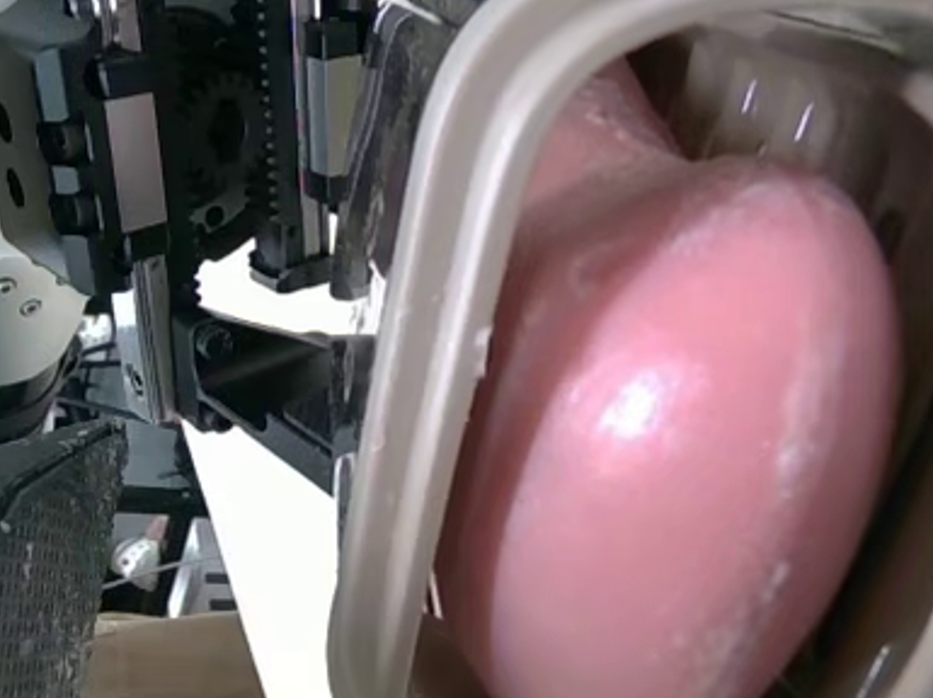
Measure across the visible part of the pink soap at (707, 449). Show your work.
Physical size ≈ 2.3 cm
Opposite edges: (479, 392), (879, 492)
Size in the image = √((879 − 479)² + (492 − 392)²) = 412 px
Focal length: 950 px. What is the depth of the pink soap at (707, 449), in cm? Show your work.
Depth = focal length × physical size / size in the image = 950 × 2.3 / 412 = 5.3 cm
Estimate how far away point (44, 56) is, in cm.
12.3
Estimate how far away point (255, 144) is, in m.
0.15
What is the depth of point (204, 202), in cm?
14.6
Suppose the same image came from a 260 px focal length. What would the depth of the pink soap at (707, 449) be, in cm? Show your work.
Depth = focal length × physical size / size in the image = 260 × 2.3 / 412 = 1.5 cm
